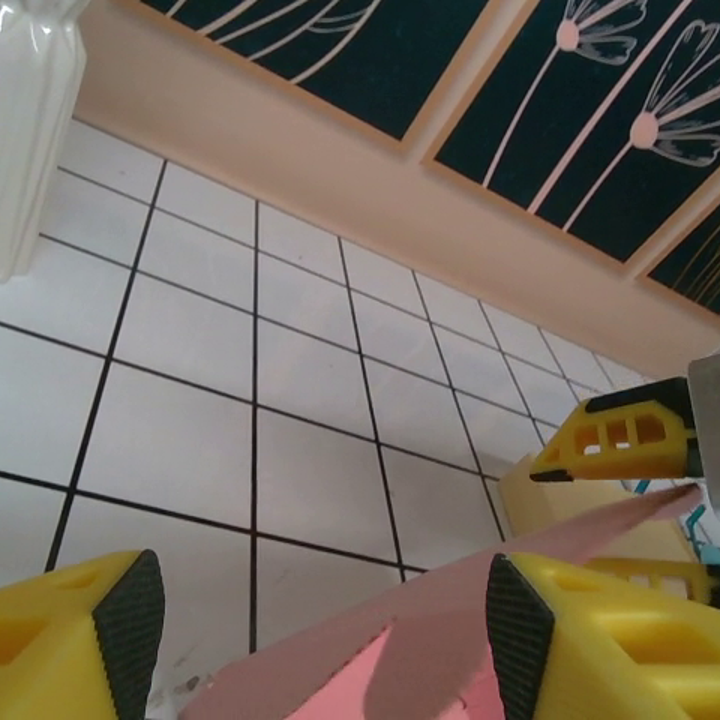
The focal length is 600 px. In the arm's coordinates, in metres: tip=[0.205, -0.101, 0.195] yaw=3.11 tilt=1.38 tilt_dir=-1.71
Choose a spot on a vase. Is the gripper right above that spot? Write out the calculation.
Vase: pixel (2, 120)
Where the gripper would land: below the picture
Gap right in the picture ≈ -0.139 m
Gap up in the picture ≈ 0.256 m
Picture right, in the arm's axes = (cos(yaw), sin(yaw)) = (cos(3.11), sin(3.11)) = (-1.000, 0.032)
Picture up, in the arm's axes = (-sin(yaw), cos(yaw)) = (-0.032, -1.000)
Move = gap right * picture right + gap up * picture up = -0.139 * (-1.000, 0.032) + 0.256 * (-0.032, -1.000) = (0.131, -0.260) m
Target = tip + move = (0.205, -0.101) + (0.131, -0.260) = (0.336, -0.361) m
Length of the move = sqrt(0.131^2 + (-0.260)^2) = 0.291 m
Lined up (within 0.02 m)? 0.291 >= 0.02, so no
